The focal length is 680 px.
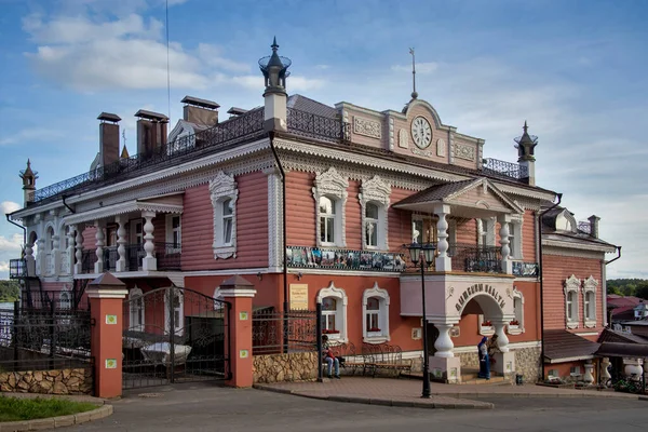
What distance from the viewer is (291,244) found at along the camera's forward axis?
19.6 meters

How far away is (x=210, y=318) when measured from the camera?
60.3ft

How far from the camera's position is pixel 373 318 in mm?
21797

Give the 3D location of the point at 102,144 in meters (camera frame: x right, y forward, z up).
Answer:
(-9.98, 30.66, 3.23)

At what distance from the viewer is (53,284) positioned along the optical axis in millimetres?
31156

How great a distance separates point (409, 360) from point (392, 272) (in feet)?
9.70

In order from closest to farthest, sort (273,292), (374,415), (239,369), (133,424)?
(133,424), (374,415), (239,369), (273,292)

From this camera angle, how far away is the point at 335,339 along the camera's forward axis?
67.2 ft

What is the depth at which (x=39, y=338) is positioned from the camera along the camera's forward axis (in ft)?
50.9

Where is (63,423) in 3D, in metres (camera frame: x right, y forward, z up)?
(-4.25, 11.10, -3.39)

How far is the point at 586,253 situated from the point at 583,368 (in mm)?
5601

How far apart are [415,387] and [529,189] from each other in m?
12.6

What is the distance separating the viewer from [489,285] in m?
22.5

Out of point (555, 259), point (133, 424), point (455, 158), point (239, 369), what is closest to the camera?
point (133, 424)

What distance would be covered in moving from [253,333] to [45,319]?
5.58 m

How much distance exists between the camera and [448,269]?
21297 mm

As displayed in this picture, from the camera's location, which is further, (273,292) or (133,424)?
(273,292)

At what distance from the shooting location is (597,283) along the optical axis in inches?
1312

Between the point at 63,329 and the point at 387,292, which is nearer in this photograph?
the point at 63,329

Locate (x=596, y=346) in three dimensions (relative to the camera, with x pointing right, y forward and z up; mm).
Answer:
(12249, 30625, -5845)

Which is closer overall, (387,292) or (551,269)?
(387,292)

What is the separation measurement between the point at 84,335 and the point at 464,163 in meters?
16.1

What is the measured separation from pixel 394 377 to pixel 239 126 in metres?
9.01
